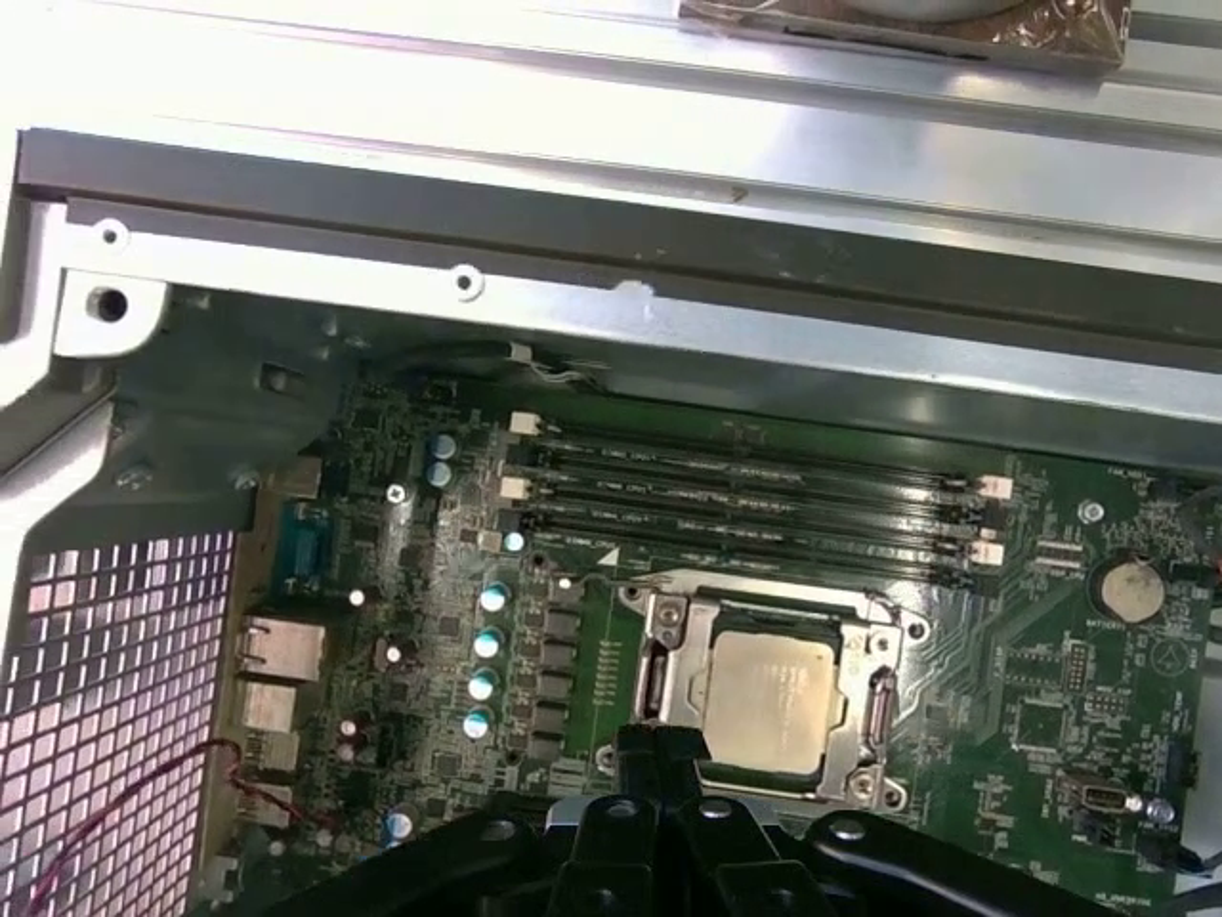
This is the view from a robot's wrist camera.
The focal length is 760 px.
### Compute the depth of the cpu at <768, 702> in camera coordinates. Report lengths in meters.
0.247m

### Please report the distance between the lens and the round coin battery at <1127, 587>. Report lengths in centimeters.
24.7cm

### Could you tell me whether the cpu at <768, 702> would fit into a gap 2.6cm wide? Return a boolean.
False

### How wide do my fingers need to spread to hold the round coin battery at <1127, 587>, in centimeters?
2.4cm

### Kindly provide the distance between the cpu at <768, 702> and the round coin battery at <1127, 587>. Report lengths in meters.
0.125m

